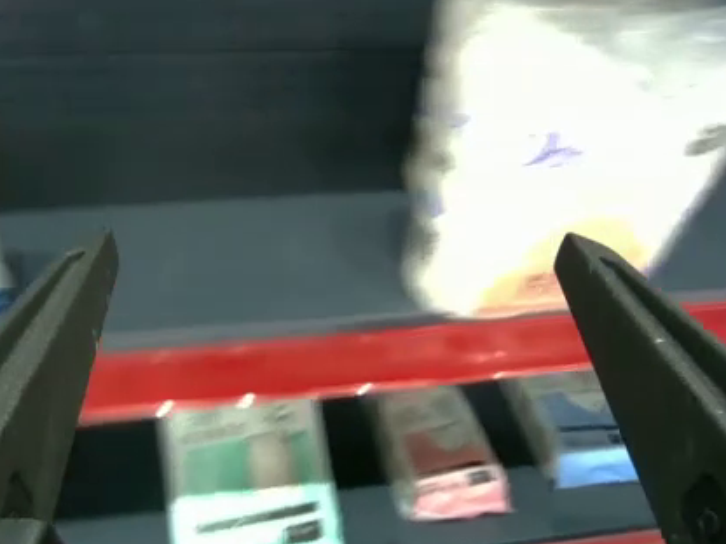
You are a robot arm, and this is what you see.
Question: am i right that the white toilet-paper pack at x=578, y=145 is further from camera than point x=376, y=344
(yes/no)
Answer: No

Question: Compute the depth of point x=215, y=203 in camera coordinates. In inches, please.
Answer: 16 inches

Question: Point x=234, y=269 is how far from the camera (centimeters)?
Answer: 37 centimeters

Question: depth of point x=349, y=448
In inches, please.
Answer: 28 inches

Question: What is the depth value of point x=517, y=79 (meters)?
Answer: 0.27 meters

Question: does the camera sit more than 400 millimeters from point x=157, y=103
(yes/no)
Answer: Yes

